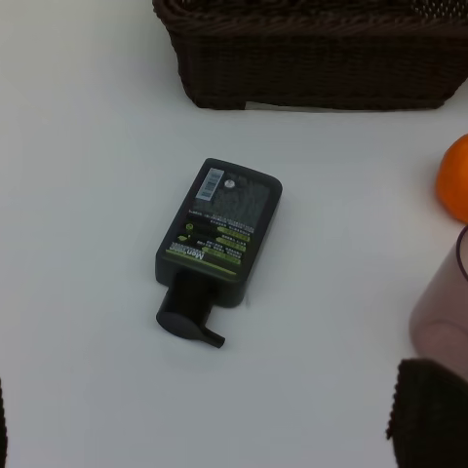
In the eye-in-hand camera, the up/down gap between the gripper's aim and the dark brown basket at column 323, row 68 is 0.5 in up.
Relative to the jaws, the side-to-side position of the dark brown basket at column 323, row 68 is 4.5 in to the right.
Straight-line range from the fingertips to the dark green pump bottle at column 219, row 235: 11.6 in.
